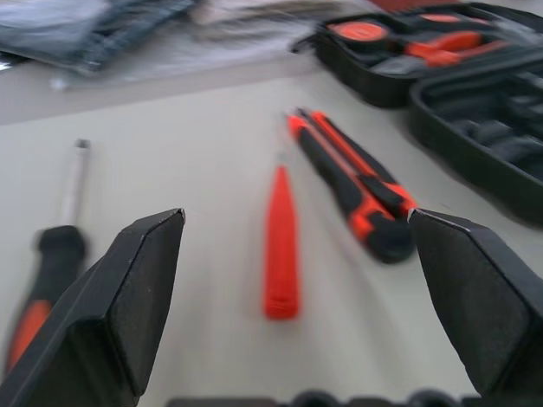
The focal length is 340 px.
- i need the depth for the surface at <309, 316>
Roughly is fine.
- About 14 cm.
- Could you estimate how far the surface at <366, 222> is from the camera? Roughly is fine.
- About 17 cm.
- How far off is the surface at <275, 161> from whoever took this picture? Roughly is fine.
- About 22 cm.
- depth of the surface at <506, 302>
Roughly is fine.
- About 6 cm.
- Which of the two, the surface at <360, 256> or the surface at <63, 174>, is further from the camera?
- The surface at <63, 174>.
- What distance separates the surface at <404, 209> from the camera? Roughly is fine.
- About 17 cm.
